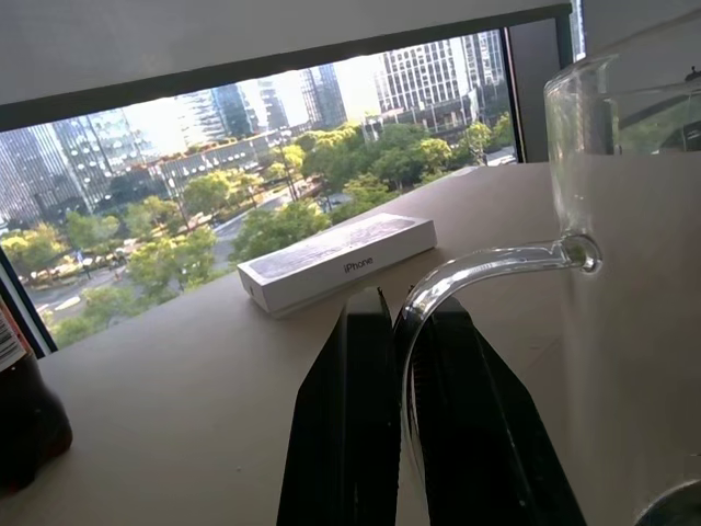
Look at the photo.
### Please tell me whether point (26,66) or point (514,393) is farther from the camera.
Point (26,66)

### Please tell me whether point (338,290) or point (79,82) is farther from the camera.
Point (79,82)

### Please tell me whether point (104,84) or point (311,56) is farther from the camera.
Point (311,56)

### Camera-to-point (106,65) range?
50 cm

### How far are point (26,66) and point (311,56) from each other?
36 cm

